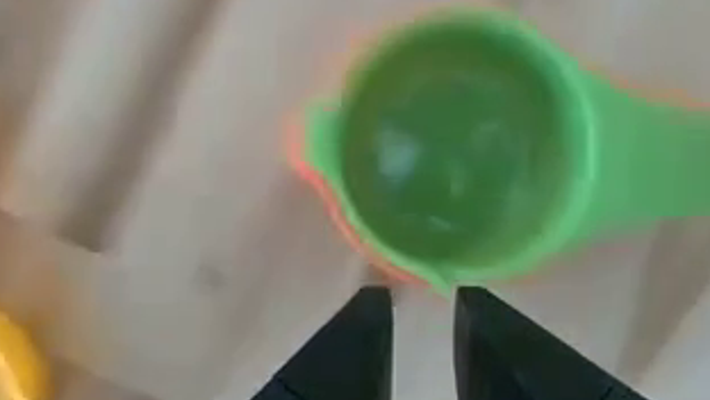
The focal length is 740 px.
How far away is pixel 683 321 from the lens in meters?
0.28

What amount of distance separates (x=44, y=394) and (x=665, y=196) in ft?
0.73

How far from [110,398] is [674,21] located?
254 millimetres

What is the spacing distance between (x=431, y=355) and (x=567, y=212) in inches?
3.34

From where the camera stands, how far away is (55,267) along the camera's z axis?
0.885 feet

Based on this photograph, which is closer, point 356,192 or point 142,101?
point 356,192

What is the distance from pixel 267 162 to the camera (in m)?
0.27

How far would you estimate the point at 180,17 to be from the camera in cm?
26.9

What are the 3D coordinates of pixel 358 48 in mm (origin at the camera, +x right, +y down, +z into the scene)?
(1, -56, 272)

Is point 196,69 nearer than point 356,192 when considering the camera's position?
No

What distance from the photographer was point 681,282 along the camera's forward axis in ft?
0.92

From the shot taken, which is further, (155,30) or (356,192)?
(155,30)

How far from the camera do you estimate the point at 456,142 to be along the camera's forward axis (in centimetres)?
26.3

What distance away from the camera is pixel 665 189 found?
22.5 centimetres

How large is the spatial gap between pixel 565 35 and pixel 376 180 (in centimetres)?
9.5

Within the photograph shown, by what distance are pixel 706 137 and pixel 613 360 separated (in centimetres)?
9.6

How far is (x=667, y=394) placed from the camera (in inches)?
11.06

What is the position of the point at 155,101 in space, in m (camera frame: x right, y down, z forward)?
(-0.073, -0.036, 0.270)

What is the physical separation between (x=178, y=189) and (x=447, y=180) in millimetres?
98

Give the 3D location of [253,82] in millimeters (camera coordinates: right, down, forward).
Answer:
(-37, -43, 271)

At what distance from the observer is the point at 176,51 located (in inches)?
10.61
